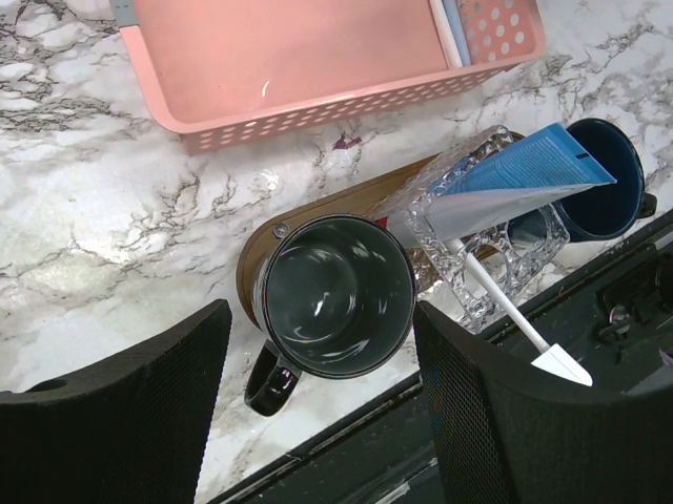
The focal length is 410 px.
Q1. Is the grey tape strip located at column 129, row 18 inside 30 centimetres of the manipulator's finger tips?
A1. yes

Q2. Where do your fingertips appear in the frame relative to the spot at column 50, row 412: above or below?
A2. above

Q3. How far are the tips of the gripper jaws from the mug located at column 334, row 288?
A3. about 16 centimetres

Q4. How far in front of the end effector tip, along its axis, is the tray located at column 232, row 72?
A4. about 24 centimetres

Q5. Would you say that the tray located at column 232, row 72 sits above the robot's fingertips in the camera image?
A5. yes

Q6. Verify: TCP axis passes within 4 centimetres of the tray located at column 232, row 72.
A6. no

